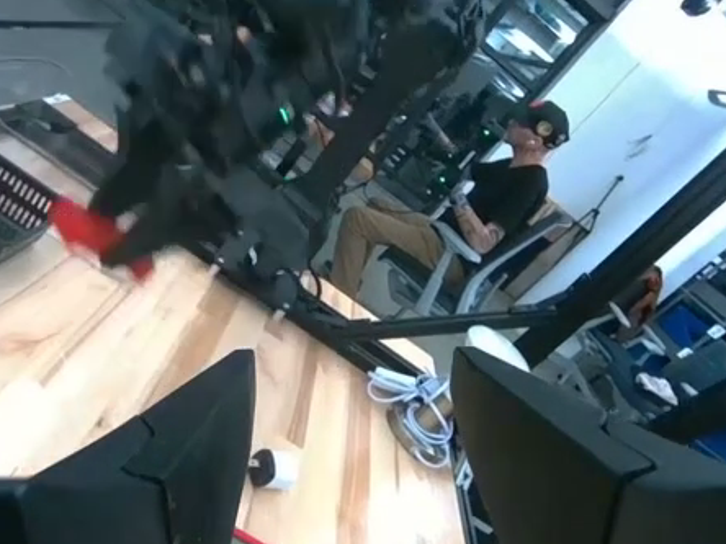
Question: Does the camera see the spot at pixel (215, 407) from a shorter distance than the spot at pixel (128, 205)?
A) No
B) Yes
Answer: B

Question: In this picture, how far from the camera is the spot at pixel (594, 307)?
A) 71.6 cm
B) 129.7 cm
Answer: A

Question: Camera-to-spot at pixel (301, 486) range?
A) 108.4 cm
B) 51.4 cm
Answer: B

